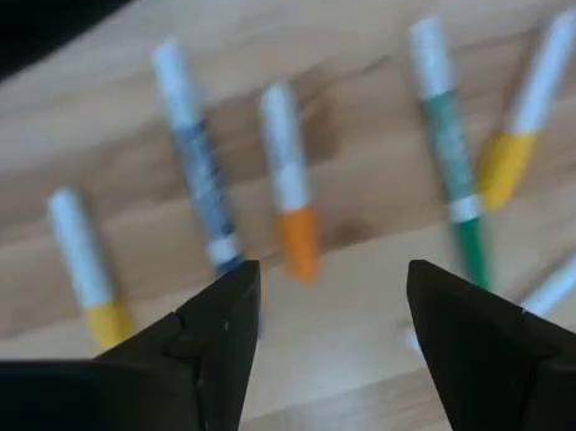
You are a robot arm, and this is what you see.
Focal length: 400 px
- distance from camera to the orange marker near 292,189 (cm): 17
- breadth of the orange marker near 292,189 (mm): 15
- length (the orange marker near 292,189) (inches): 4
